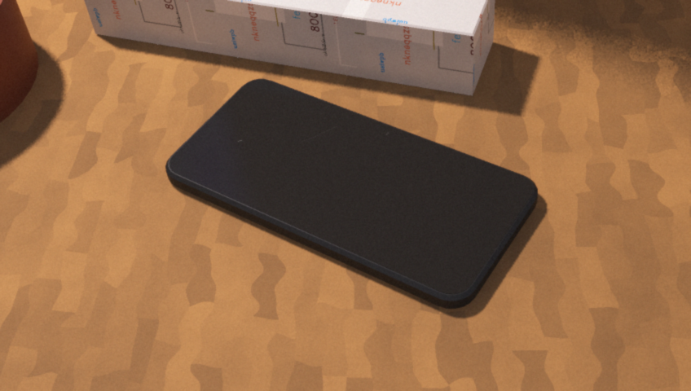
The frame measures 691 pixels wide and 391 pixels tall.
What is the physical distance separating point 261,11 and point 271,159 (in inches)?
3.08

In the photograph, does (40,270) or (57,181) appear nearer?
(40,270)

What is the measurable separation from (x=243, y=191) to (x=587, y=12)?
0.20 metres

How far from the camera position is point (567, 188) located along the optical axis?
1.333 ft

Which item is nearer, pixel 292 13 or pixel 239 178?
pixel 239 178

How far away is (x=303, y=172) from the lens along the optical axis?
41.4 centimetres

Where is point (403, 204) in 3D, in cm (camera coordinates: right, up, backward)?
(2.4, -0.4, -39.7)

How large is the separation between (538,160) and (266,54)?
0.471 ft

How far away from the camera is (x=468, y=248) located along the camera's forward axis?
0.38 meters

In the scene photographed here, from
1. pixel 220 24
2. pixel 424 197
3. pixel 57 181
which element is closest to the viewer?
pixel 424 197

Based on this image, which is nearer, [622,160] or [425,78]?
[622,160]

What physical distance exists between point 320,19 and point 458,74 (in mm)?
68

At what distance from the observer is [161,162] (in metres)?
0.44

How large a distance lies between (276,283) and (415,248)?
0.06 metres

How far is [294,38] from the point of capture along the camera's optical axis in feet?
1.51

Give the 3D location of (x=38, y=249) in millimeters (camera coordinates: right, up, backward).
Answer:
(-128, -23, -407)

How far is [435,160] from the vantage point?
41.2 cm

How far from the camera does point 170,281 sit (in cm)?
39.0

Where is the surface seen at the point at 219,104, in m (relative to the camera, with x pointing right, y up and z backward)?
(-0.060, 0.043, -0.460)

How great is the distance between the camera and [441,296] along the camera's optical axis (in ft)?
1.20

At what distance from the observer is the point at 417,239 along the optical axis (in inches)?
15.10

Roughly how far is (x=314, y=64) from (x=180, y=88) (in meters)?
0.07

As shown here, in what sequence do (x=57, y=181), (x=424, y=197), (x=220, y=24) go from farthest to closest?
(x=220, y=24)
(x=57, y=181)
(x=424, y=197)
